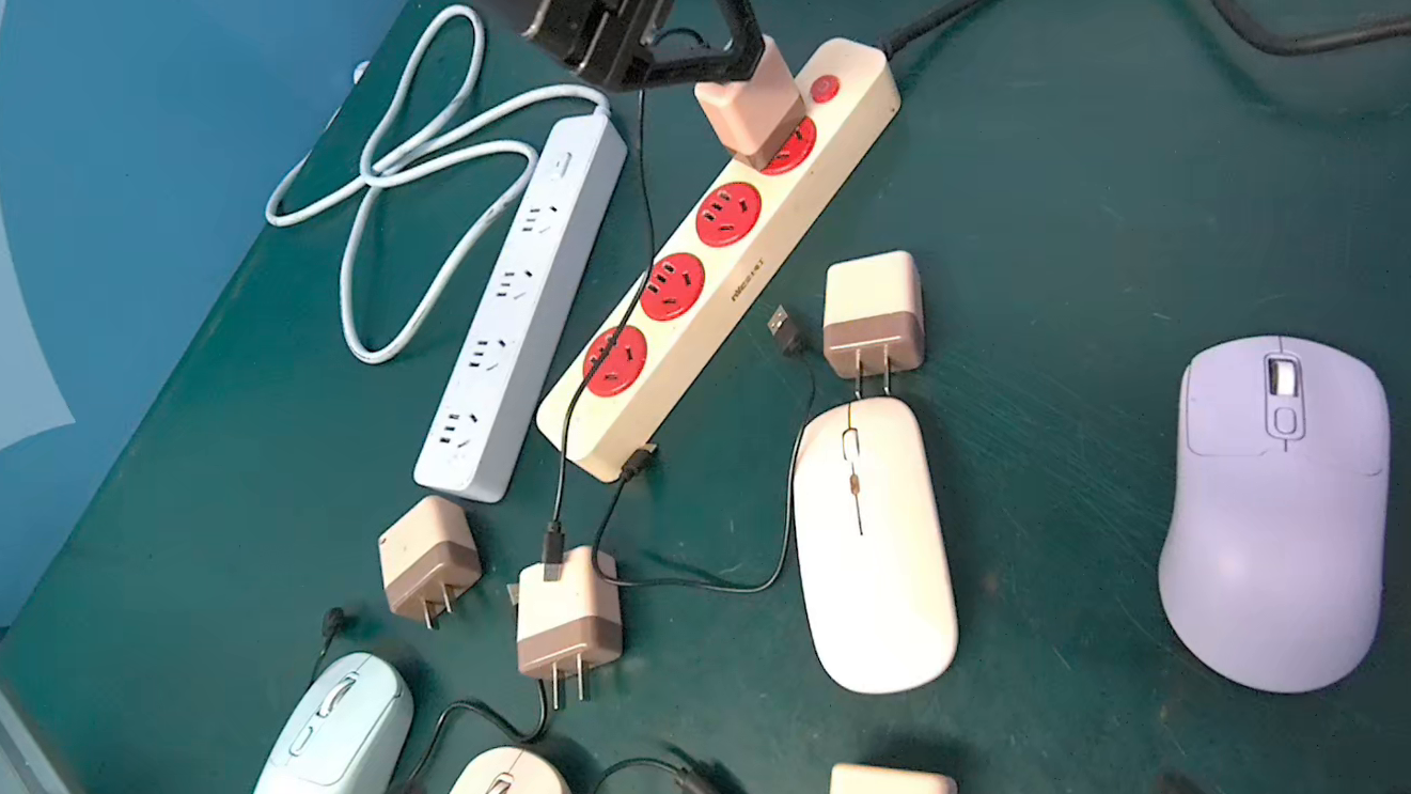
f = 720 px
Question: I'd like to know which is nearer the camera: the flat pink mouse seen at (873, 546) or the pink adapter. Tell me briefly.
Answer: The nearer one is the flat pink mouse.

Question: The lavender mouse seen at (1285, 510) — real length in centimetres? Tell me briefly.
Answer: 11.3 cm.

